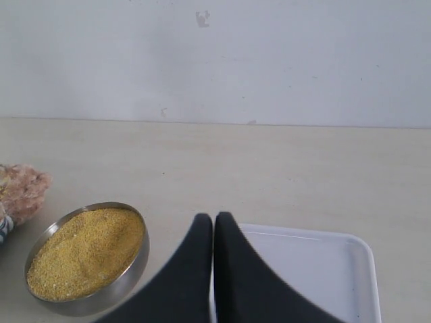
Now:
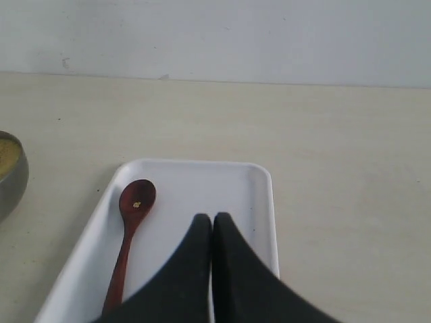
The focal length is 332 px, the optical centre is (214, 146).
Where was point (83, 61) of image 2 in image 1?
[178, 110]
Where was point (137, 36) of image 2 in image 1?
[227, 88]
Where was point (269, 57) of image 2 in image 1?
[361, 103]
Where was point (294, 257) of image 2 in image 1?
out of view
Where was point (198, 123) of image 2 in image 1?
[289, 179]
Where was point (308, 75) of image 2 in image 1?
[406, 120]
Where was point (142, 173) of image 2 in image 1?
hidden
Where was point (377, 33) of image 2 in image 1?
out of view
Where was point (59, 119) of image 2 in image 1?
[162, 173]
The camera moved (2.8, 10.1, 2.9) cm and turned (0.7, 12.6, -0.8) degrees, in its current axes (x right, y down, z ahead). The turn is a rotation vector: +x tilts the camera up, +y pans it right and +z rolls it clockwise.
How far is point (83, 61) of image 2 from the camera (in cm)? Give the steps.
In image 1: (178, 110)
Lens distortion: small
With the camera's turn undone = (178, 110) rotated by (-0.7, -12.6, 0.8) degrees = (102, 111)
Shift in y = 111 - 61 = 50 px
Pixels from centre = 111 - 146 = -35 px
Depth = (focal length * move down - pixels from centre * move ahead) / shift = (332 * 10.1 - (-35) * 2.9) / 50 = (3353.2 - (-101.5)) / 50 = 3454.7 / 50 = 69.1 cm
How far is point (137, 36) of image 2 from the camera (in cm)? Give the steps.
In image 1: (227, 88)
Lens distortion: small
With the camera's turn undone = (227, 88) rotated by (-0.7, -12.6, 0.8) degrees = (154, 91)
Shift in y = 91 - 36 = 55 px
Pixels from centre = 91 - 146 = -55 px
Depth = (focal length * move down - pixels from centre * move ahead) / shift = (332 * 10.1 - (-55) * 2.9) / 55 = (3353.2 - (-159.5)) / 55 = 3512.7 / 55 = 63.9 cm
